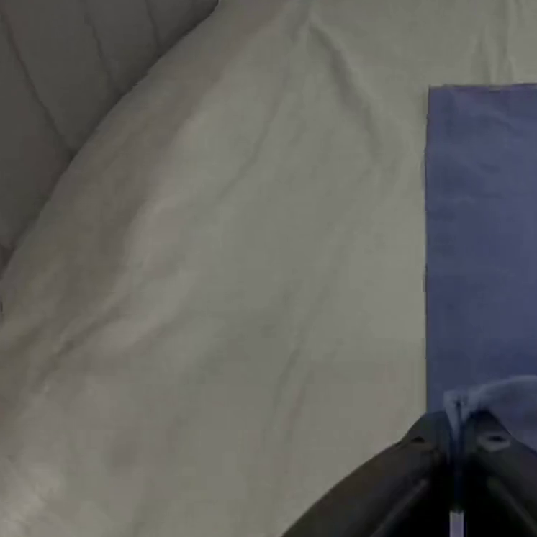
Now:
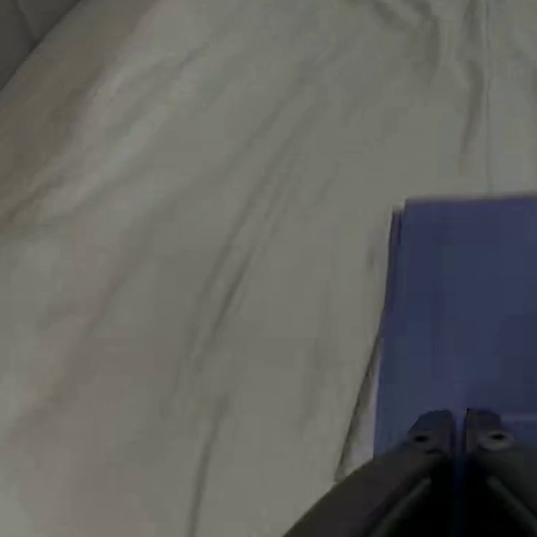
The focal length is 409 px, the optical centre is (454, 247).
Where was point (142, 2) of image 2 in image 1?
[173, 119]
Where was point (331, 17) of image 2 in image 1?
[348, 146]
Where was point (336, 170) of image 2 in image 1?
[361, 318]
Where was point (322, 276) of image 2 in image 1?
[354, 418]
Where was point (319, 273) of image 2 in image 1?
[351, 416]
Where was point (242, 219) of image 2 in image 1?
[284, 365]
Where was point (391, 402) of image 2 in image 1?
hidden
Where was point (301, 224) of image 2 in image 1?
[334, 371]
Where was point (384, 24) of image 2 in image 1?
[397, 153]
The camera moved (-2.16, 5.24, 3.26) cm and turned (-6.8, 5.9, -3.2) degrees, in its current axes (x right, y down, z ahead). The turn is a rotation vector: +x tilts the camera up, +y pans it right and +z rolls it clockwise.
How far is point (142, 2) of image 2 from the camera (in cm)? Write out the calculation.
Same point in image 1: (173, 119)
Lens distortion: too large to triangulate
Depth by eye ≈ 31.1 cm
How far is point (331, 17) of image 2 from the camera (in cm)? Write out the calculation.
Same point in image 1: (348, 146)
Lens distortion: too large to triangulate
Depth by eye ≈ 29.2 cm
